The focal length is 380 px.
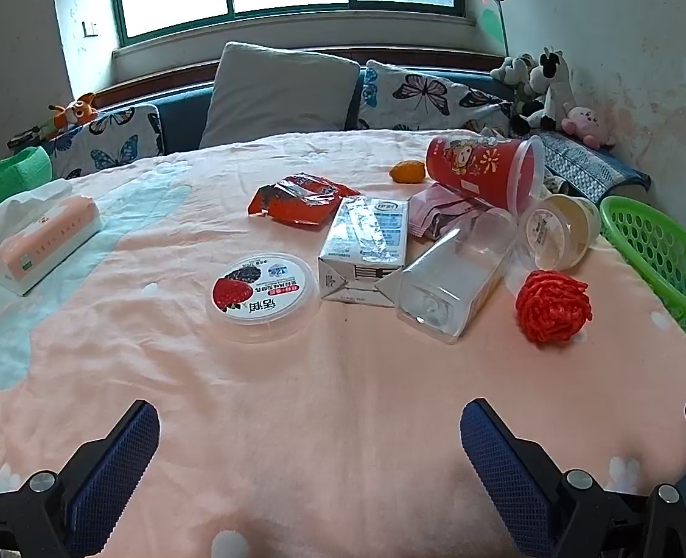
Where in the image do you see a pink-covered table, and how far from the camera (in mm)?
[308, 432], 205 mm

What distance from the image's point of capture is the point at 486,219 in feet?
1.128

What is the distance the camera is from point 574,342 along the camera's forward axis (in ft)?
0.835

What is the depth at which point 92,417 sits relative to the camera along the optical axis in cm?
20.4

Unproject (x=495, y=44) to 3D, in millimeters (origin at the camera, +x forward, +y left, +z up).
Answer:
(1525, -800, 1192)

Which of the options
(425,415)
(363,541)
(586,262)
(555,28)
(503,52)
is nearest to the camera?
(363,541)

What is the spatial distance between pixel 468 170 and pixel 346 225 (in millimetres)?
142

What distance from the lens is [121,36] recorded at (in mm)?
1573

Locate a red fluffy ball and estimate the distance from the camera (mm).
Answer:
(553,307), 223 mm

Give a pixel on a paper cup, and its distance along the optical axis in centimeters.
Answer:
(561,231), 28.6 centimeters

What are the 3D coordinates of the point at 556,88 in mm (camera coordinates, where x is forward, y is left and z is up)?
(1132, -833, 732)

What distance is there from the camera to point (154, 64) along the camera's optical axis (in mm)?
1620

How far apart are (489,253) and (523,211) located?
83 millimetres

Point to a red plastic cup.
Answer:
(485, 170)

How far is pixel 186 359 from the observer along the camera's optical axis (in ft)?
0.817

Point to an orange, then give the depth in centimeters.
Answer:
[407, 171], 47.2 centimeters

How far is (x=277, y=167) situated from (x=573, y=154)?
3.507 feet

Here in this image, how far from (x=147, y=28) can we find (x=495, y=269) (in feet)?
7.657

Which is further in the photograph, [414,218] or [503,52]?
[503,52]

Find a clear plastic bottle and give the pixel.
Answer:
(455,273)

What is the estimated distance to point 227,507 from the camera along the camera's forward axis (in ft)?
0.542

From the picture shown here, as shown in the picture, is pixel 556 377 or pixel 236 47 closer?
pixel 556 377

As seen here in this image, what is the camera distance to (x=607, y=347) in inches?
9.73
